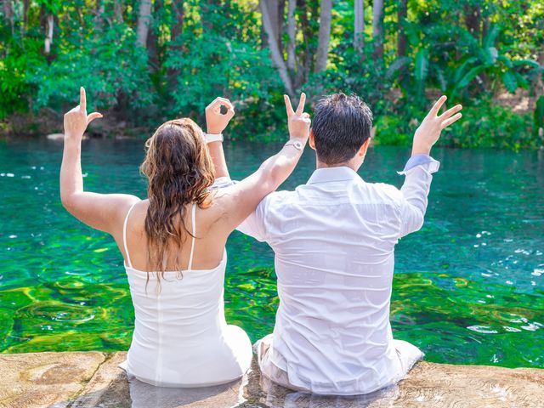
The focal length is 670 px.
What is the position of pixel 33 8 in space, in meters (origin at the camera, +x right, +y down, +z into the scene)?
(-8.87, -7.26, 24.94)

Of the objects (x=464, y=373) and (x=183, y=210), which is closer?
(x=183, y=210)

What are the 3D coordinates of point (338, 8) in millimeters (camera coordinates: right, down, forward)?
(2777, -8154, 27891)

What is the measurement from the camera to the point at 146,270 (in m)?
2.92

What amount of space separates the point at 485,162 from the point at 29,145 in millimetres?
12543

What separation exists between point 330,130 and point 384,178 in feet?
34.1

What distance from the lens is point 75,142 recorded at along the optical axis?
3086mm

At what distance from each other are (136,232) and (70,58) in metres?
19.7

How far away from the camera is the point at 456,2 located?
2109 centimetres

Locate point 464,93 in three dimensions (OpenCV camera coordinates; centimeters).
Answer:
(614, -354, 2138)

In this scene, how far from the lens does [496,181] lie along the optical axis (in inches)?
501

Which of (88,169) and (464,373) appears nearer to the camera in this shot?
(464,373)

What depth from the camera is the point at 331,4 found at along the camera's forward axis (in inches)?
867

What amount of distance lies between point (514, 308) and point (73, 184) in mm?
4046

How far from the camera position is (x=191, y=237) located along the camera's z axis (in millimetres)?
2861

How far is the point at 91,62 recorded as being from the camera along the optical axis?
2095 cm

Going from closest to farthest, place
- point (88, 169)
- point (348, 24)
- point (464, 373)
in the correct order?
point (464, 373), point (88, 169), point (348, 24)

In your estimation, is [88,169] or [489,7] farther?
[489,7]

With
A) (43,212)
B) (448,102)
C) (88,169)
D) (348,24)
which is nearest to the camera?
(43,212)

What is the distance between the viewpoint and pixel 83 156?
672 inches

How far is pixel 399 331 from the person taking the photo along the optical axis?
5137 millimetres

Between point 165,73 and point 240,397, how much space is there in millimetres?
22838

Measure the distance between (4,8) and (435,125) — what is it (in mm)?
22373
